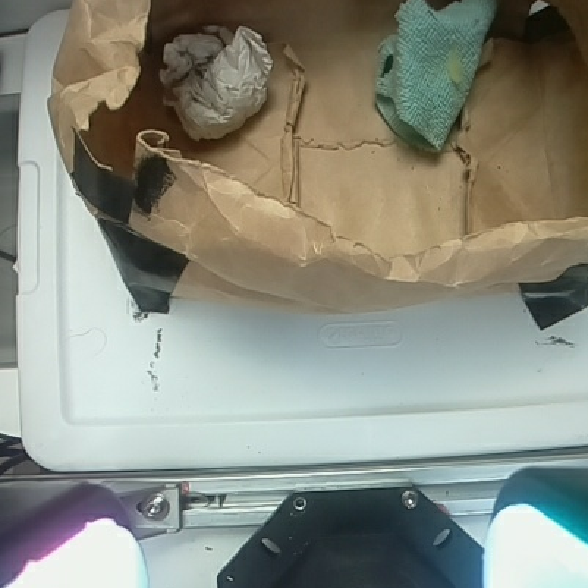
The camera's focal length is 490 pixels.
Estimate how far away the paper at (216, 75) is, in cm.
24.7
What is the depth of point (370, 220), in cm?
28.3
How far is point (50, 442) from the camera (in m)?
0.277
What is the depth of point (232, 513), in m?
0.269
